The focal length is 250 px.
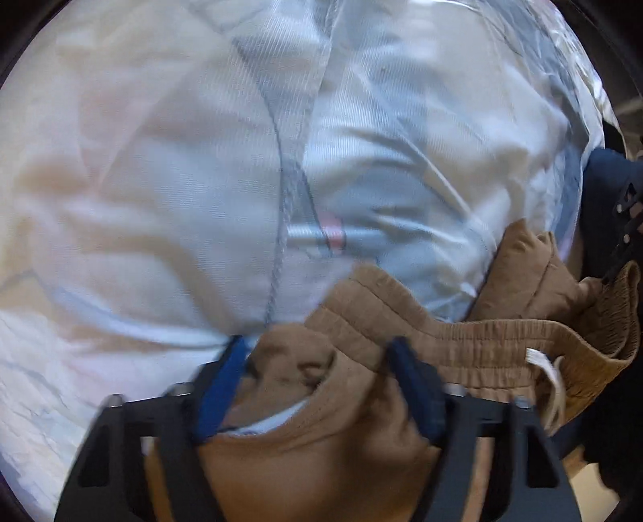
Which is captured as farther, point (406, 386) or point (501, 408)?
point (406, 386)

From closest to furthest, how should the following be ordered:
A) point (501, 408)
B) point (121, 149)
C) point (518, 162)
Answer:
point (501, 408) < point (121, 149) < point (518, 162)

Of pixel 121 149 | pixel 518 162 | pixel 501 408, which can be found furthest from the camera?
pixel 518 162

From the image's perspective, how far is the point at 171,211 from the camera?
0.100m

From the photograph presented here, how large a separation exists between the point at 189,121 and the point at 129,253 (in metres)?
0.070

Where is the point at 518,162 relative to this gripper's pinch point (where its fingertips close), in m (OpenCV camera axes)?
(0.169, -0.130, 0.013)

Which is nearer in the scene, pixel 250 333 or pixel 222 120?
pixel 222 120

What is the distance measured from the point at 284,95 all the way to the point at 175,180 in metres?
0.064

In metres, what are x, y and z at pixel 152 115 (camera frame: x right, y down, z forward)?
(-0.080, -0.076, 0.081)

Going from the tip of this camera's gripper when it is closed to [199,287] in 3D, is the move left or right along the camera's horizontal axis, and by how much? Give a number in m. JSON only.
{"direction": "left", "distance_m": 0.059}

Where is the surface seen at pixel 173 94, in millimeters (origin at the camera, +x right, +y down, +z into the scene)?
(-69, -86, 80)

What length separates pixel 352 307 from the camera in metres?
0.119

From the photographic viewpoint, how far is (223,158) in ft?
0.324

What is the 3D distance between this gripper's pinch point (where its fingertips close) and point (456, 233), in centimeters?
10.9

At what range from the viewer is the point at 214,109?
0.088m

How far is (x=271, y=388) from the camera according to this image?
11.1 centimetres

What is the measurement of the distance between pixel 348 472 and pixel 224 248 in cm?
12.5

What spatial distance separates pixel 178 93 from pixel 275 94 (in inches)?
1.90

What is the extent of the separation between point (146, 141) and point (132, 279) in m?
0.068

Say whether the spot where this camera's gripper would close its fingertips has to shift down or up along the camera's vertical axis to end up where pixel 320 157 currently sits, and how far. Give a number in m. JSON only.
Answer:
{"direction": "up", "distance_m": 0.089}

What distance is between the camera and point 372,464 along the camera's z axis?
0.302 ft

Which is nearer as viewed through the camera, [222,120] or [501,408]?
[501,408]

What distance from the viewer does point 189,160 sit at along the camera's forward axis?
0.096 meters

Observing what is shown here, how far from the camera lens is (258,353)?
11.3 cm

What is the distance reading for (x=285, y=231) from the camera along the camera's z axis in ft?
0.378

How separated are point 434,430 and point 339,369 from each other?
2.28 inches

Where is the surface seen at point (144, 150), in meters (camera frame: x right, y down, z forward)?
(-0.083, -0.059, 0.086)
